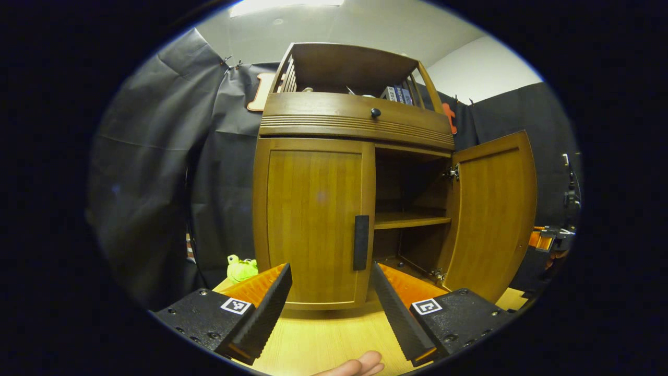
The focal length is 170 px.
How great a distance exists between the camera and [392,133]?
0.37m

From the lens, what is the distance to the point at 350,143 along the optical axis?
36.2 cm

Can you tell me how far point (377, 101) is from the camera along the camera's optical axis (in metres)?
0.38

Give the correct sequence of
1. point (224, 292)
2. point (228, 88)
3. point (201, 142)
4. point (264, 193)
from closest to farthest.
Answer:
point (224, 292)
point (264, 193)
point (201, 142)
point (228, 88)

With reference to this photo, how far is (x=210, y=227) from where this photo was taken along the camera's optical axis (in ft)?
1.81

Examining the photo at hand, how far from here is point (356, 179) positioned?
1.187 feet

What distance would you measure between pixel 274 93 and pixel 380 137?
1.010 feet

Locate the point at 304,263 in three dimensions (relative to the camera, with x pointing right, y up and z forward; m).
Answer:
(-0.066, -0.188, 0.342)

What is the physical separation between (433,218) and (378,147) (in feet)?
0.94

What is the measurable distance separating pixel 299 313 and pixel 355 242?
0.35 meters

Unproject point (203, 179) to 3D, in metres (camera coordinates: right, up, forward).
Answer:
(-0.535, 0.050, 0.535)

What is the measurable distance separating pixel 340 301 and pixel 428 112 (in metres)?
0.67

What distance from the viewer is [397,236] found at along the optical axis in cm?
76.9

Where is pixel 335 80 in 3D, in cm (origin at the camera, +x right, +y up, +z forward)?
(0.9, 66.2, 70.8)

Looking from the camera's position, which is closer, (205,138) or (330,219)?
(330,219)

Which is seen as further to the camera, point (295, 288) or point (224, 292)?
point (295, 288)

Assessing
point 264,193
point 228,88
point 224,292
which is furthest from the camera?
point 228,88

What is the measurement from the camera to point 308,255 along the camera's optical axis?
34.4 cm

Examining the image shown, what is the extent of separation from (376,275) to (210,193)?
2.320 ft

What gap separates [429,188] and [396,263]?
1.368ft

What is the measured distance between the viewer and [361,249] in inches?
12.84

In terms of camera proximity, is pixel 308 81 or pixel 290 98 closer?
pixel 290 98

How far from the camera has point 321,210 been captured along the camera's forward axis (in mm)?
350
